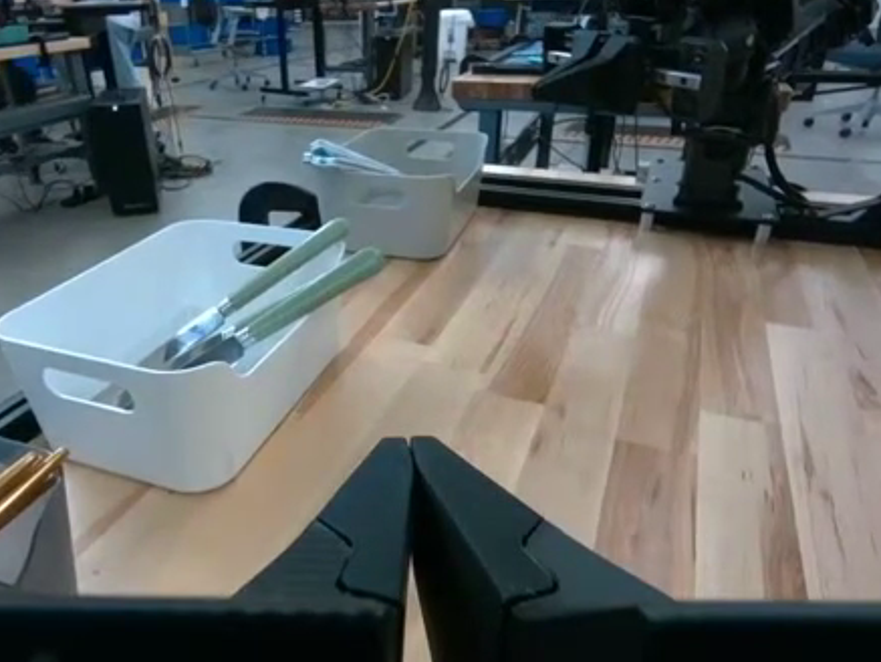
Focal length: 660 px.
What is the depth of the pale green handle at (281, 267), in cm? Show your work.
Real size ≈ 10.1 cm
Edge pixels: (221, 309), (346, 222)
Size in the image = √((346 − 221)² + (309 − 222)²) = 152 px
Distance from the camera = focal length × real size / size in the image = 660 × 10.1 / 152 = 43.9 cm
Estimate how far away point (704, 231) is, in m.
0.663
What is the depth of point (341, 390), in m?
0.430
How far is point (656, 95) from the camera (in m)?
0.519
